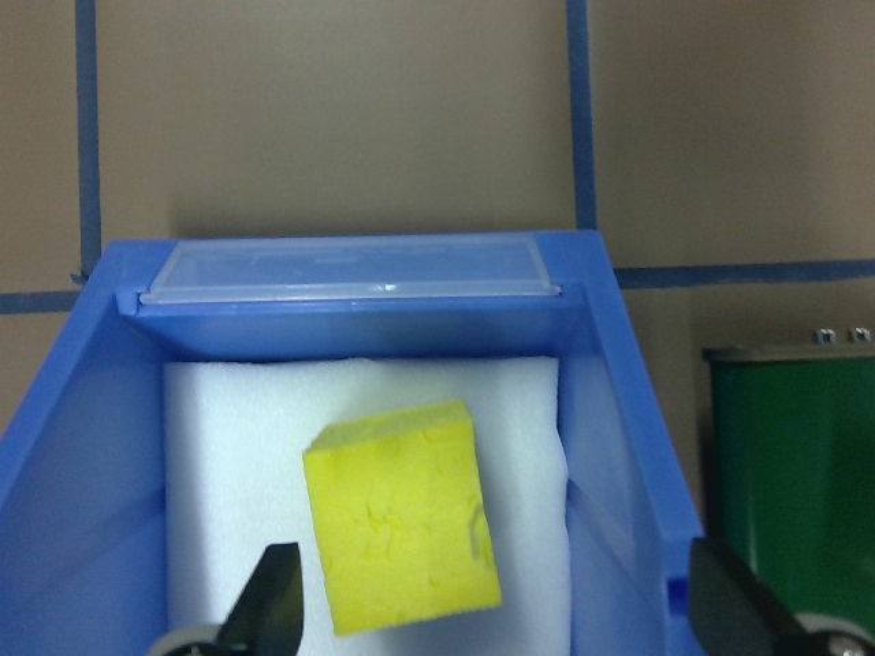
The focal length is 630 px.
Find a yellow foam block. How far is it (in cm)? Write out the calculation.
Location: (393, 479)
Edge pixels: (316, 532), (482, 503)
Apparent size = √((482 - 316)² + (532 - 503)²) = 169 px
Real size ≈ 5.7 cm
Distance = focal length · real size / apparent size = 630 · 5.7 / 169 = 21.2 cm
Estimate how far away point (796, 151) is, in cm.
30.9
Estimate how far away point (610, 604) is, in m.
0.218
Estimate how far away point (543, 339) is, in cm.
26.5
